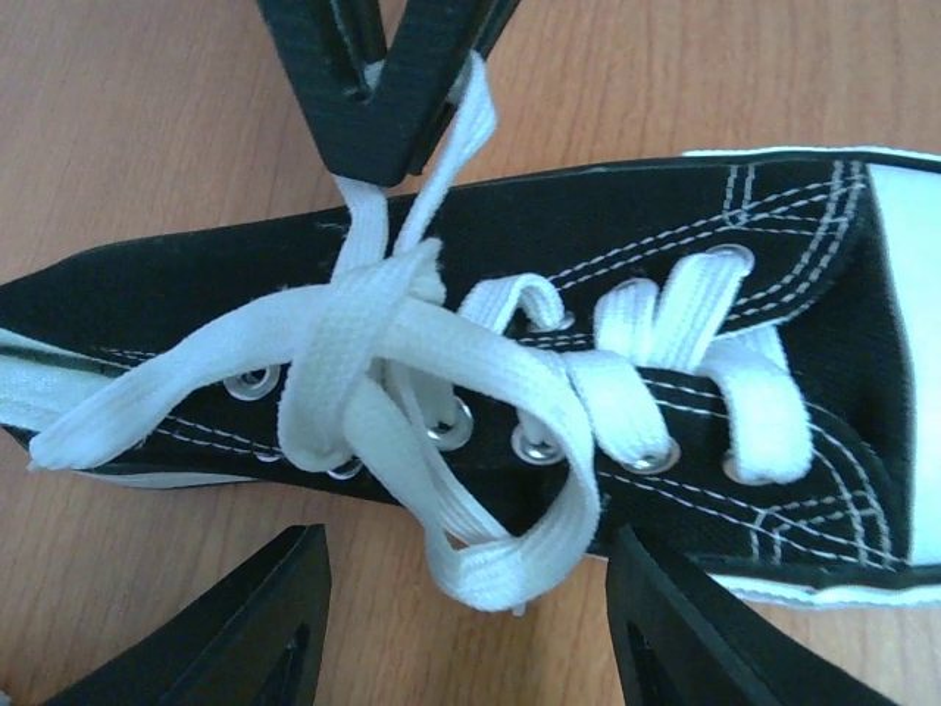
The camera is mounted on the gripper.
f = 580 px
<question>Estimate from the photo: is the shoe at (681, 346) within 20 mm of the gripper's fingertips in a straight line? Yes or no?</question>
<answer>No</answer>
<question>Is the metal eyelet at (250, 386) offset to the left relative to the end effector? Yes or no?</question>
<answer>Yes</answer>
